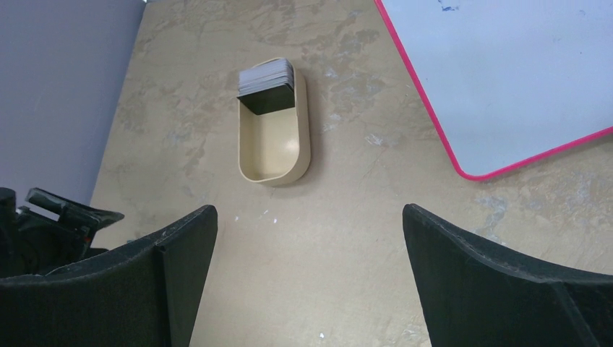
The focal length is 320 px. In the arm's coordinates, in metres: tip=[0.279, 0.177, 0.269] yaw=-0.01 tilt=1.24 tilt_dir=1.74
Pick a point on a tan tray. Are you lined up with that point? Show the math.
Tan tray: at (273, 133)
Where the gripper would land if lowered straight down: (408, 249)
Offset right in the picture ≈ -0.189 m
Offset up in the picture ≈ 0.184 m
Picture right, in the arm's axes = (cos(yaw), sin(yaw)) = (cos(-0.01), sin(-0.01)) = (1.000, -0.010)
Picture up, in the arm's axes = (-sin(yaw), cos(yaw)) = (0.010, 1.000)
Move = offset right × picture right + offset up × picture up = -0.189 × (1.000, -0.010) + 0.184 × (0.010, 1.000) = (-0.187, 0.186) m
Target = tip + move = (0.279, 0.177) + (-0.187, 0.186) = (0.092, 0.363) m
Length of the move = √((-0.187)² + 0.186²) = 0.264 m
Lined up (within 0.02 m)? 0.264 ≥ 0.02, so no
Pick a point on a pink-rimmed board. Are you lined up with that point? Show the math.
Pink-rimmed board: at (509, 65)
Where the gripper would land if lowered straight down: (408, 249)
Offset right in the picture ≈ 0.122 m
Offset up in the picture ≈ 0.156 m
Picture right, in the arm's axes = (cos(yaw), sin(yaw)) = (cos(-0.01), sin(-0.01)) = (1.000, -0.010)
Picture up, in the arm's axes = (-sin(yaw), cos(yaw)) = (0.010, 1.000)
Move = offset right × picture right + offset up × picture up = 0.122 × (1.000, -0.010) + 0.156 × (0.010, 1.000) = (0.124, 0.155) m
Target = tip + move = (0.279, 0.177) + (0.124, 0.155) = (0.403, 0.332) m
Length of the move = √(0.124² + 0.155²) = 0.198 m
Lined up (within 0.02 m)? 0.198 ≥ 0.02, so no
